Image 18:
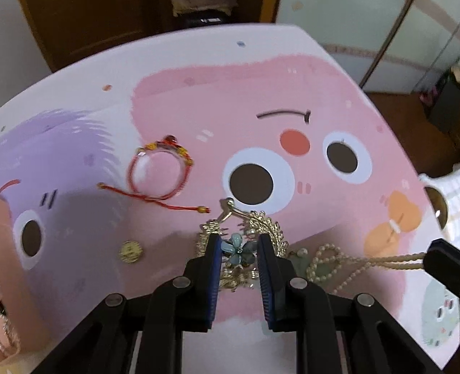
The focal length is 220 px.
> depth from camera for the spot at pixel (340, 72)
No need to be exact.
approximately 30 centimetres
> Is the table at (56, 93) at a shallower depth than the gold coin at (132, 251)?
no
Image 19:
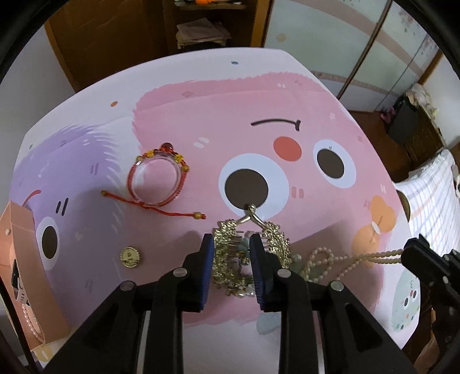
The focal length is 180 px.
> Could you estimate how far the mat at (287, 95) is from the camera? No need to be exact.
approximately 22 centimetres
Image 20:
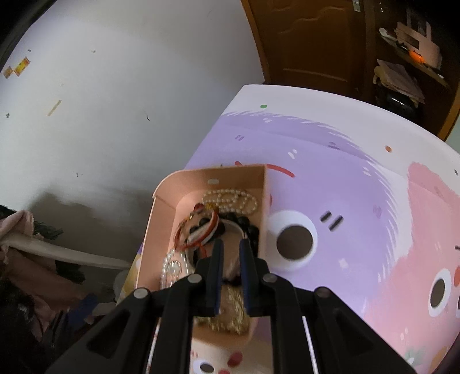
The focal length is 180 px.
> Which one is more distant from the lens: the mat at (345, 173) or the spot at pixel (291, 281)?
the mat at (345, 173)
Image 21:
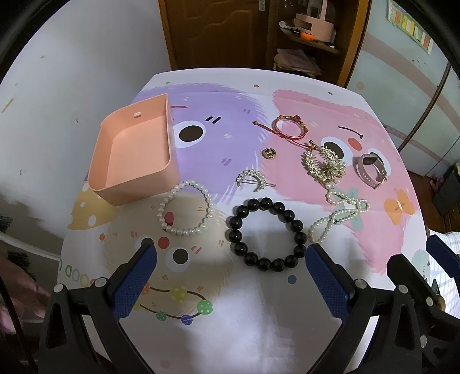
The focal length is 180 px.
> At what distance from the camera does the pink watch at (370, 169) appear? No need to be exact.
approximately 24 centimetres
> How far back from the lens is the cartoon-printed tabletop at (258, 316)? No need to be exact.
approximately 16 centimetres
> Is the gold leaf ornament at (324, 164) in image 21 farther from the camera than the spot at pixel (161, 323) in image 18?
yes
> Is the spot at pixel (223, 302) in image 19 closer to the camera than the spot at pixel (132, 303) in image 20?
no
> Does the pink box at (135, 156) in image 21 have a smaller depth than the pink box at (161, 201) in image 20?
no
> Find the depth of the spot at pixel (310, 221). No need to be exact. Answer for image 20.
approximately 18 centimetres
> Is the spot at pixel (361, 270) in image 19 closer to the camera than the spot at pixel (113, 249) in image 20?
yes
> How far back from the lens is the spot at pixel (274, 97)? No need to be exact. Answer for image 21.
approximately 33 centimetres
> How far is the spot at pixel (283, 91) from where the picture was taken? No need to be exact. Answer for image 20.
approximately 29 centimetres
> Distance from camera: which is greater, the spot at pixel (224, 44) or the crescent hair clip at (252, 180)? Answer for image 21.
the spot at pixel (224, 44)
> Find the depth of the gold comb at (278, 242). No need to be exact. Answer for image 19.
approximately 15 centimetres
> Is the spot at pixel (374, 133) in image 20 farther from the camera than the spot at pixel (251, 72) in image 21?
no
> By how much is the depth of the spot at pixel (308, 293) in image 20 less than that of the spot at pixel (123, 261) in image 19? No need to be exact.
6 centimetres
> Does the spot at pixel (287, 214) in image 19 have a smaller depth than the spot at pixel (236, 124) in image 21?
yes
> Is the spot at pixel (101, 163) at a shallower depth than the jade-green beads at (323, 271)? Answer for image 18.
no
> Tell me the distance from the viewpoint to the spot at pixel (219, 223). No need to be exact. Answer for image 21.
approximately 21 centimetres
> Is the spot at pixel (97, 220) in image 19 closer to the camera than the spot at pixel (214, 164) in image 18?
yes
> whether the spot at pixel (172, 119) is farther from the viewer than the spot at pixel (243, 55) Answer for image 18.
no
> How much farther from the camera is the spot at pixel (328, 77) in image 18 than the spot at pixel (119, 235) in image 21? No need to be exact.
9 centimetres
